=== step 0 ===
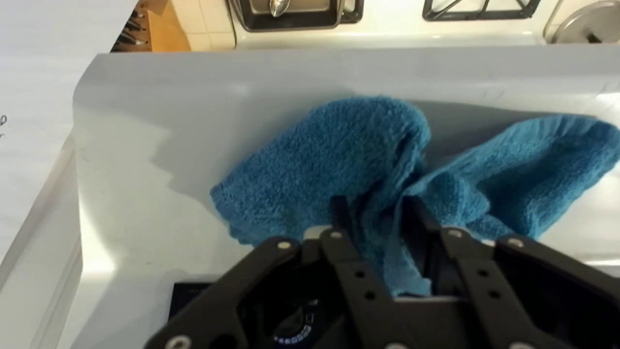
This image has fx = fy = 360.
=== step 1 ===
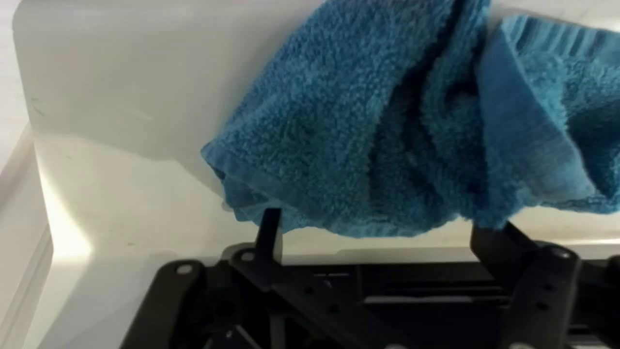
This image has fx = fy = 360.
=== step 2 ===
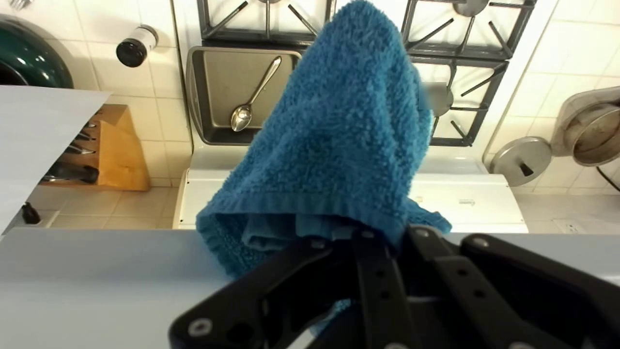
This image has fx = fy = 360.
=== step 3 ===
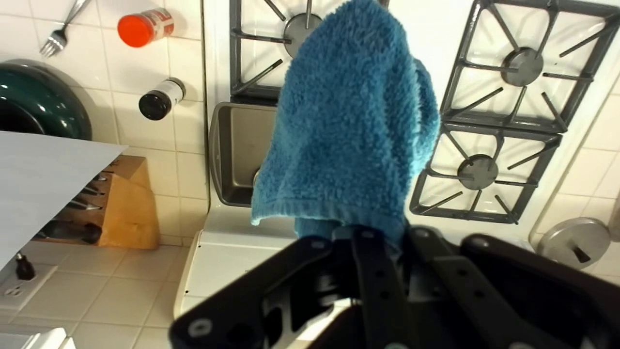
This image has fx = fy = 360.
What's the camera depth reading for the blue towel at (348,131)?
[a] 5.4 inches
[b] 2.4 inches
[a] 5.4 inches
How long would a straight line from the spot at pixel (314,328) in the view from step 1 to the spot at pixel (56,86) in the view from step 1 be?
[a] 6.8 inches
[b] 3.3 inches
[a] 6.8 inches
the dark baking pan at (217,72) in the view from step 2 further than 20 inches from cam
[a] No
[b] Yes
[b] Yes
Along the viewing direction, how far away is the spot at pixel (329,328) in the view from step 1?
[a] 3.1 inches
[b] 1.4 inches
[a] 3.1 inches
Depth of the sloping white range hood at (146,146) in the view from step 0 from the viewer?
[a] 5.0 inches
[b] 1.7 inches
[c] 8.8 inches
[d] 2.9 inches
[c] 8.8 inches
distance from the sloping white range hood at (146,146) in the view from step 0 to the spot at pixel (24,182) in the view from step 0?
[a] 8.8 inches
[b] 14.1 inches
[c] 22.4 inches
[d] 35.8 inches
[a] 8.8 inches
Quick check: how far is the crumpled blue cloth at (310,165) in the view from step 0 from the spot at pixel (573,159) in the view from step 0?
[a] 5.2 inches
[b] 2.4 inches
[a] 5.2 inches
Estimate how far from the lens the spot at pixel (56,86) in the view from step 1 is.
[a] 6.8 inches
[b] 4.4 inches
[a] 6.8 inches
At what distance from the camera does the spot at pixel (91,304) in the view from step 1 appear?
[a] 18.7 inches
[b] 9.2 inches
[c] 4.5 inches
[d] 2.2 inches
[b] 9.2 inches
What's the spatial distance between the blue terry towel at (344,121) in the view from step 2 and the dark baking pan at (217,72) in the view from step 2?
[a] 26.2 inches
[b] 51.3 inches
[a] 26.2 inches
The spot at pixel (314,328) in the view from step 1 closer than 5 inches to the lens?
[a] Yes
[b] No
[a] Yes
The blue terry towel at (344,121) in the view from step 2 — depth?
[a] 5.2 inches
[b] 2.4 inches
[a] 5.2 inches
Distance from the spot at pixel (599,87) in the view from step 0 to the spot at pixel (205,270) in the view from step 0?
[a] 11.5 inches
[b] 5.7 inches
[a] 11.5 inches
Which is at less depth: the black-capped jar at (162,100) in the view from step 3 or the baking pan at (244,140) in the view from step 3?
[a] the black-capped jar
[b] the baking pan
[a] the black-capped jar
